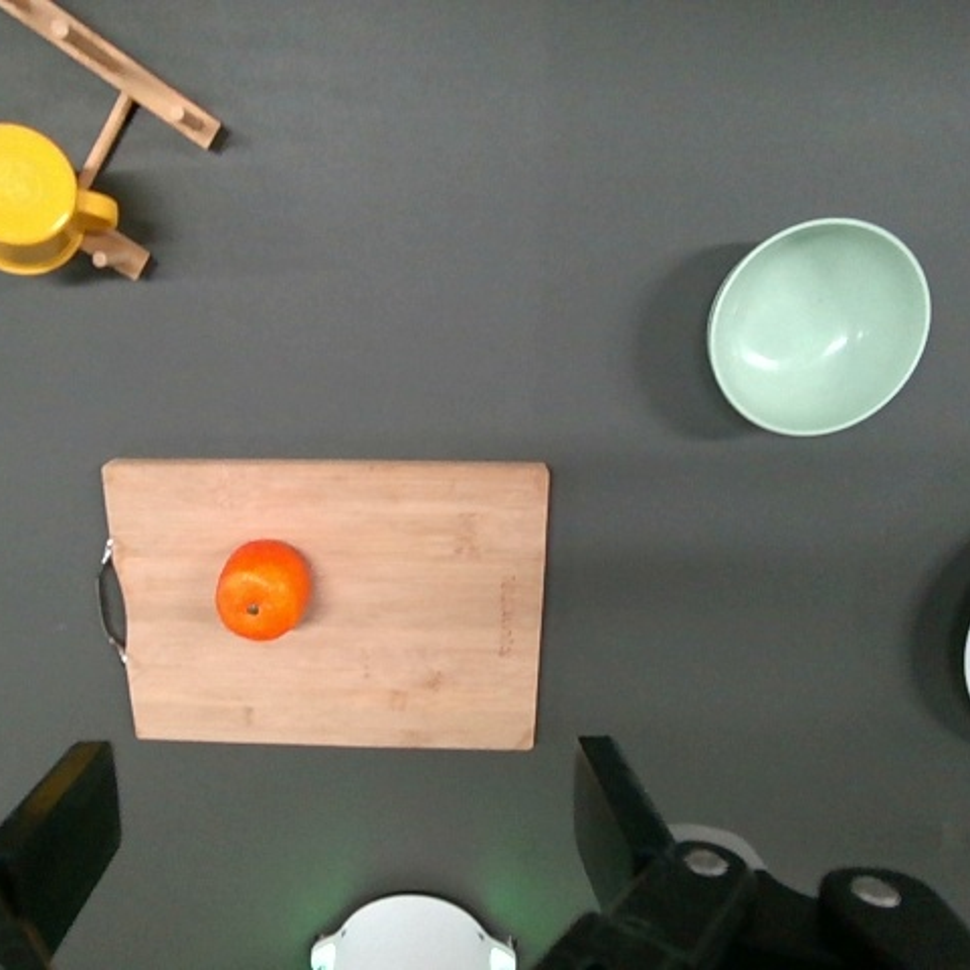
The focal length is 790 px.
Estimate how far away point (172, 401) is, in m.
0.58
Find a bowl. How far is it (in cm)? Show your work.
Position in the image: (821, 318)
Edges: (774, 235), (865, 418)
Span in the image = √((865 - 774)² + (418 - 235)²) = 204 px
Actual span ≈ 13.1 cm
Depth = focal length × actual span / span in the image = 790 × 13.1 / 204 = 50.7 cm
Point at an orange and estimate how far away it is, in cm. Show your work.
Position in the image: (263, 585)
Edges: (263, 540), (263, 639)
Span in the image = 639 - 540 = 99 px
Actual span ≈ 7.2 cm
Depth = focal length × actual span / span in the image = 790 × 7.2 / 99 = 57.5 cm
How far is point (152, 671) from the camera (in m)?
0.64
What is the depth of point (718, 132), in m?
0.51
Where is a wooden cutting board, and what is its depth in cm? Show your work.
Position in the image: (413, 651)
Edges: (126, 602), (541, 606)
Span in the image = √((541 - 126)² + (606 - 602)²) = 415 px
Actual span ≈ 32.4 cm
Depth = focal length × actual span / span in the image = 790 × 32.4 / 415 = 61.7 cm
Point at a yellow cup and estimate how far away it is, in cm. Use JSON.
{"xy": [21, 211], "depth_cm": 44.3}
